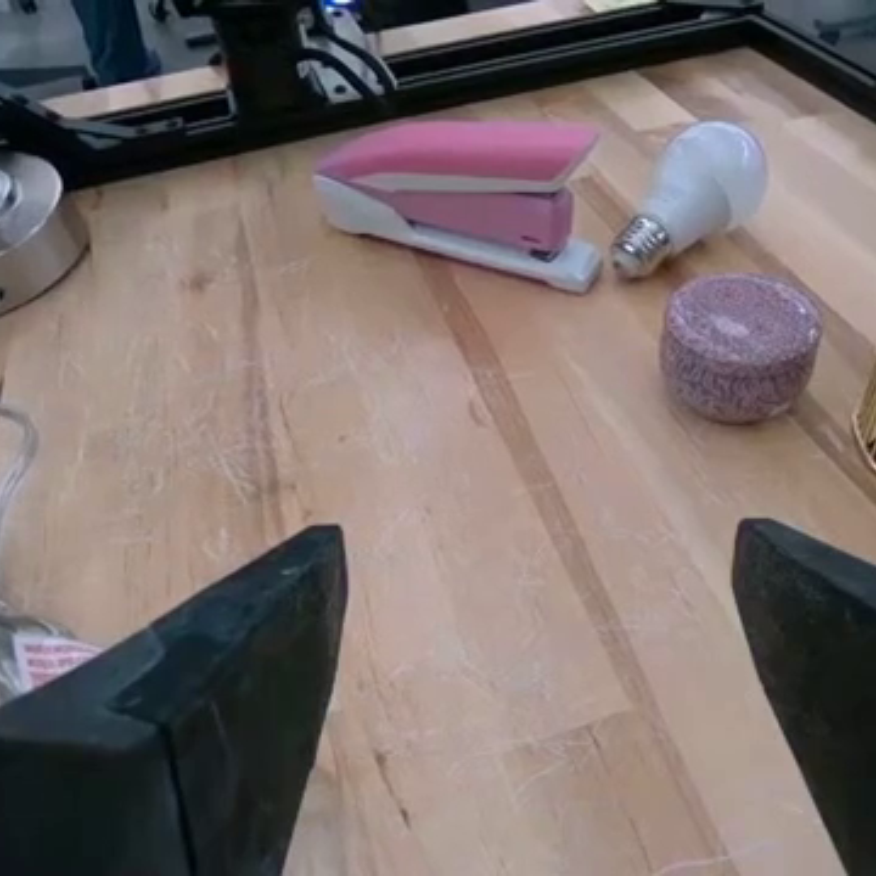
depth at the small purple round cap at pixel (743, 346)	303 millimetres
distance from camera to the pink stapler at pixel (461, 188)	389 millimetres
the small purple round cap at pixel (743, 346) real width	58 millimetres
